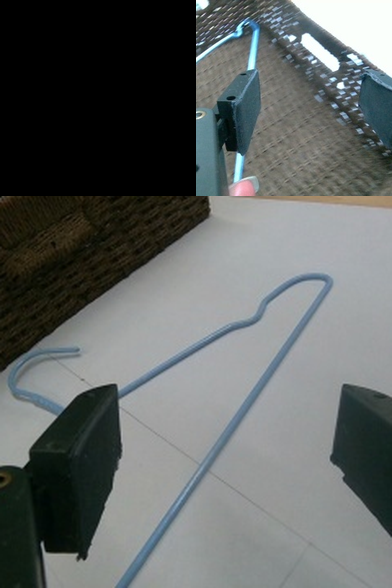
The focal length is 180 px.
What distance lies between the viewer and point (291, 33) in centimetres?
28.8

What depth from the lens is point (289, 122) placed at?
26.9 centimetres

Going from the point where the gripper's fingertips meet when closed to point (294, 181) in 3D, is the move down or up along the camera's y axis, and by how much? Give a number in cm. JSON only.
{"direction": "down", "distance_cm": 11.0}

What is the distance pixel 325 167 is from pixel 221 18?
0.311 metres

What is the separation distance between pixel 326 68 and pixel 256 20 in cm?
20.4

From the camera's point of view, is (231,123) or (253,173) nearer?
(231,123)

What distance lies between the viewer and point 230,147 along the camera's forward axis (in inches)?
3.40

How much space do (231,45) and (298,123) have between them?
0.684 feet

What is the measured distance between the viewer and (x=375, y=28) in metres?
0.423

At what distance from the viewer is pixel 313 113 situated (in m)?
0.280

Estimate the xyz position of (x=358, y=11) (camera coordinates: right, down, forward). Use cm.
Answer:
(16.7, -22.5, 45.6)

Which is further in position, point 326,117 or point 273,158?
point 326,117

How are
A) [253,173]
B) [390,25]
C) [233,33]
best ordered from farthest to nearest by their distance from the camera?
[390,25], [233,33], [253,173]

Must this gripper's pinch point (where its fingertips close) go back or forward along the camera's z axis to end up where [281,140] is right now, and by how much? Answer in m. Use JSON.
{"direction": "forward", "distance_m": 0.144}

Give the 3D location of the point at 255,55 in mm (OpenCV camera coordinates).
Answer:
(-73, -80, 338)

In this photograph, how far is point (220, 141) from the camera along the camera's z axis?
0.077 m

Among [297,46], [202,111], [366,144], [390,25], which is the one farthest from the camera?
[390,25]

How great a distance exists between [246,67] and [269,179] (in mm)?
194

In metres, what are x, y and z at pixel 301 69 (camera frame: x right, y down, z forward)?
(0.014, -0.050, 0.314)

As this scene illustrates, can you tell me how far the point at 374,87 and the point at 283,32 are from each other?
240mm

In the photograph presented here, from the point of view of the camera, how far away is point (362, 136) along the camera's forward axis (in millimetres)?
257

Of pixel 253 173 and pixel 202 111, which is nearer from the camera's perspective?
pixel 202 111

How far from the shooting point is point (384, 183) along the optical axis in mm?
219

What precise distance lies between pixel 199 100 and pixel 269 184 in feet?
0.548

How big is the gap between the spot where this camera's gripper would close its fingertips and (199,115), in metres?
0.058

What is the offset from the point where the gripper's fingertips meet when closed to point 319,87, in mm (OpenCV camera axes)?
(35, -12, 183)

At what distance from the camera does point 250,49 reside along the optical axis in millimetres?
346
